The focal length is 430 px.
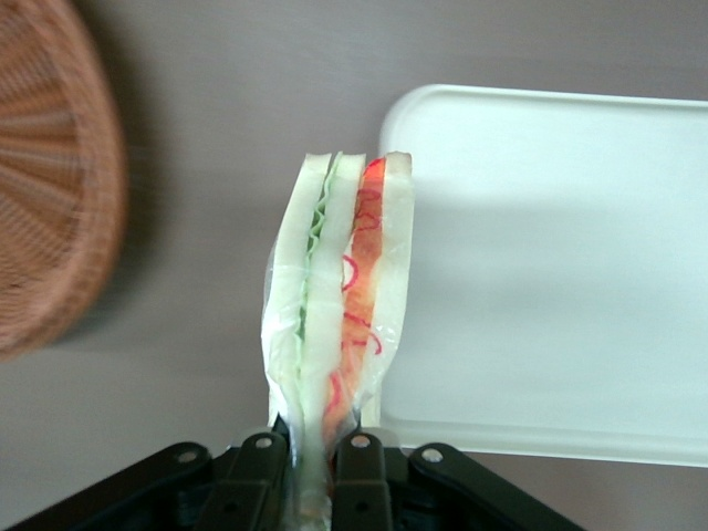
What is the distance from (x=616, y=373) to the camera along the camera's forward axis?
1.058ft

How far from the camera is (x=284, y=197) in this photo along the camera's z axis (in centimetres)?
29.0

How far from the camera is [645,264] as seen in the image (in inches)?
11.63

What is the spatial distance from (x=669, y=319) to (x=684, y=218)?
2.90 inches

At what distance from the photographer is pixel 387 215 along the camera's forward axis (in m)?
0.169

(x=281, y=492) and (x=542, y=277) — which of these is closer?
(x=281, y=492)

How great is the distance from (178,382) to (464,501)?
0.298 metres

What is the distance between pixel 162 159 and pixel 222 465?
0.231 metres

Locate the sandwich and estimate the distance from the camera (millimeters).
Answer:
(337, 305), 150 millimeters

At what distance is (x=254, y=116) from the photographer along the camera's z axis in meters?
0.274

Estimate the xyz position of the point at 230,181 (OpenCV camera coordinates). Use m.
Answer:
(-0.085, -0.060, 0.287)

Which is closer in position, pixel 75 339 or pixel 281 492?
pixel 281 492

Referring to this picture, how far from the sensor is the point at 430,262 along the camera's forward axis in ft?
0.984

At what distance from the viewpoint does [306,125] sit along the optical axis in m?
0.275

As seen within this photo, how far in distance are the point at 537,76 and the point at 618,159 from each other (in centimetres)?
7.6

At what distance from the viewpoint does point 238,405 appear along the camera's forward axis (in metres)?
0.344

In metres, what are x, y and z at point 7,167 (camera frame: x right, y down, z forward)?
(-0.228, -0.067, 0.278)

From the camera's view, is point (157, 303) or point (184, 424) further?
point (184, 424)
